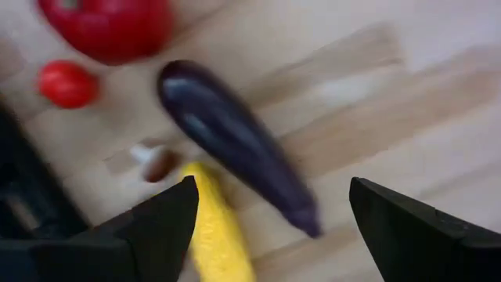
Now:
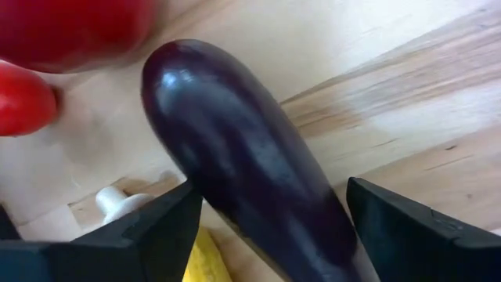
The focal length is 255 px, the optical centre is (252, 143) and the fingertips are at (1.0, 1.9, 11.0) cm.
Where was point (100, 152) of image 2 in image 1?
[130, 121]
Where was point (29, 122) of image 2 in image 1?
[79, 100]
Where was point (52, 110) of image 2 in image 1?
[94, 92]
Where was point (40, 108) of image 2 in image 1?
[85, 91]
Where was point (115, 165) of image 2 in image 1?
[141, 129]
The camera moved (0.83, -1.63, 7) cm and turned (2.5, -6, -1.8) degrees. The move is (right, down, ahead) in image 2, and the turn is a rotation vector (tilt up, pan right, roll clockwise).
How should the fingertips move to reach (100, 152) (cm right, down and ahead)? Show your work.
In image 1: (130, 121)
Lens distortion: small
Corrected for the turn = (130, 121) rotated by (-2.5, 6, 1.8) degrees = (162, 130)
Parallax in x = 162 − 100 = 62 px
Pixels from centre = 162 − 252 = -90 px
Depth = (focal length × move right − pixels from centre × move ahead) ÷ parallax = (255 × 0.83 − (-90) × 7) ÷ 62 = (211.65 − (-630)) ÷ 62 = 841.65 ÷ 62 = 13.6 cm
Right of the camera = (x − centre x) × depth ÷ focal length = (100 − 252) × 13.6 ÷ 255 = -8.1 cm
Down from the camera = (y − centre y) × depth ÷ focal length = (152 − 143) × 13.6 ÷ 255 = 0.5 cm
Offset = (right, down, depth) − fingertips = (-8.1, 0.5, 13.6) − (1.0, 1.9, 11.0) = (-9.1, -1.4, 2.6) cm
If I closed now, would that point be between the fingertips? no
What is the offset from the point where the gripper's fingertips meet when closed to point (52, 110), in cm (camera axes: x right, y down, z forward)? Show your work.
In image 1: (94, 92)
Lens distortion: small
Corrected for the turn = (94, 92) rotated by (-2.5, 6, 1.8) degrees = (131, 102)
Parallax in x = 131 − 52 = 79 px
Pixels from centre = 131 − 252 = -121 px
Depth = (focal length × move right − pixels from centre × move ahead) ÷ parallax = (255 × 0.83 − (-121) × 7) ÷ 79 = (211.65 − (-847)) ÷ 79 = 1058.65 ÷ 79 = 13.4 cm
Right of the camera ≈ -10.7 cm
Down from the camera ≈ -1.7 cm
Offset = (right, down, depth) − fingertips = (-10.7, -1.7, 13.4) − (1.0, 1.9, 11.0) = (-11.7, -3.6, 2.4) cm
If I closed now, would that point be between the fingertips? no
